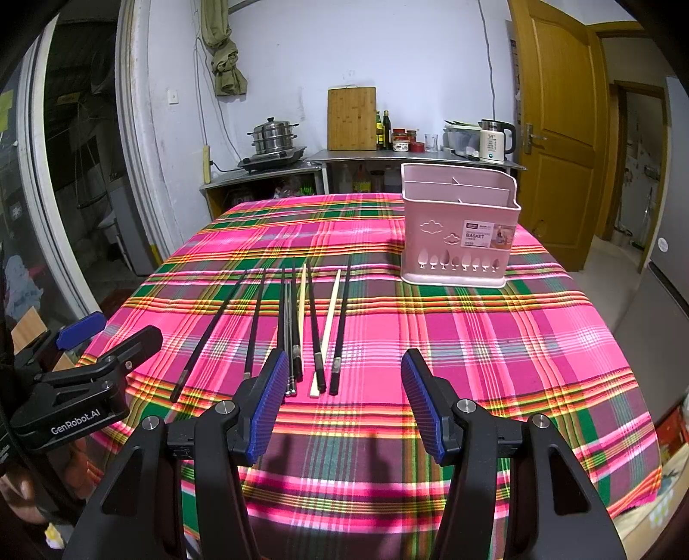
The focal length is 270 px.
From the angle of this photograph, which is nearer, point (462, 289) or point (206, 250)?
point (462, 289)

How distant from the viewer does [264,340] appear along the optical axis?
27.7 centimetres

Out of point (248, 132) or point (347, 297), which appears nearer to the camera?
point (347, 297)

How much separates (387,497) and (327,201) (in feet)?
2.129

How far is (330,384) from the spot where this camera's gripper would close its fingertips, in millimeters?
106

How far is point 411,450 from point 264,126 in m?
1.615

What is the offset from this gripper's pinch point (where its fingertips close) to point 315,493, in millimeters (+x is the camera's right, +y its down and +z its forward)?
(-20, 106, 16)

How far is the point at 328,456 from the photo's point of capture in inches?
6.66

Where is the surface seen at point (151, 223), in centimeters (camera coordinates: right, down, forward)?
(-106.8, -37.0, 116.1)

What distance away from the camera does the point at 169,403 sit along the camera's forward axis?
0.208 meters

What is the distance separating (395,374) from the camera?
227 mm

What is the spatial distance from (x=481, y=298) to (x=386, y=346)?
143 mm

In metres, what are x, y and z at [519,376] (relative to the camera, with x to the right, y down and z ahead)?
(0.168, 0.082, 0.202)

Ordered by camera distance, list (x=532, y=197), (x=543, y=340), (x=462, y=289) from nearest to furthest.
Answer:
(x=543, y=340) → (x=462, y=289) → (x=532, y=197)

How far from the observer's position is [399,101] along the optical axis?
136.8 cm

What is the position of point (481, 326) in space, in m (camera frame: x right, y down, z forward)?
(0.151, 0.040, 0.261)

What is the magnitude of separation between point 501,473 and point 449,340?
0.478 feet

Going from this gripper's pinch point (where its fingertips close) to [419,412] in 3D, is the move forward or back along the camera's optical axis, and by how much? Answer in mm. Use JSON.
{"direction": "back", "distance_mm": 43}

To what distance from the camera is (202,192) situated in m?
1.356

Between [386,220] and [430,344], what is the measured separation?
1.075 ft

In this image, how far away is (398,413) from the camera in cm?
19.4

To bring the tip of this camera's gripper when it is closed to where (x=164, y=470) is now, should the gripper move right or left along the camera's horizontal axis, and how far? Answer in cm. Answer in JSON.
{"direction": "left", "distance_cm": 5.1}

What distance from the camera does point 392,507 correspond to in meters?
0.132

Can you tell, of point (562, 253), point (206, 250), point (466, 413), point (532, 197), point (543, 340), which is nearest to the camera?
point (466, 413)

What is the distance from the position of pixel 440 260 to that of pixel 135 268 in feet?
7.793

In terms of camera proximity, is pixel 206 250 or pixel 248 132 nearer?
pixel 206 250

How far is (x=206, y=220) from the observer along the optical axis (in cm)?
146.0
